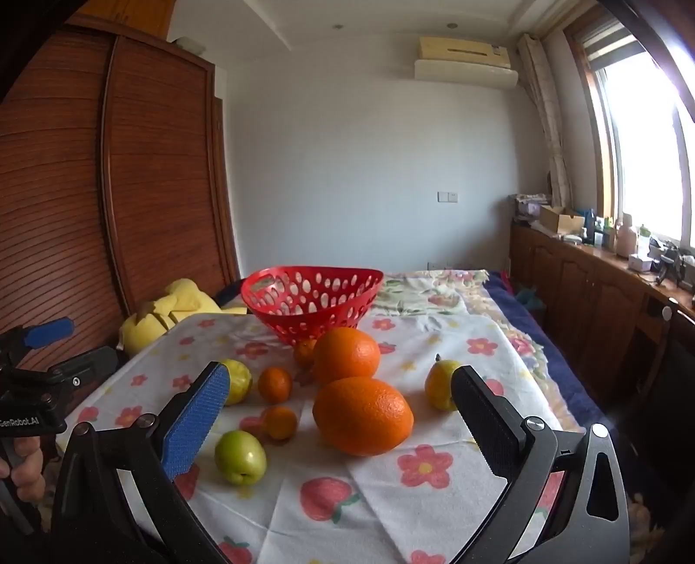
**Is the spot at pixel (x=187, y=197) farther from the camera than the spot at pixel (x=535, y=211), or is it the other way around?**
The spot at pixel (x=535, y=211)

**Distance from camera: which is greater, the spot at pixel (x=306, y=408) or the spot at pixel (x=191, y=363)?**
The spot at pixel (x=191, y=363)

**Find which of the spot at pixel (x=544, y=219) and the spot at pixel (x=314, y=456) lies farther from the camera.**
The spot at pixel (x=544, y=219)

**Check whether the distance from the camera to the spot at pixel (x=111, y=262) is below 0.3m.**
No

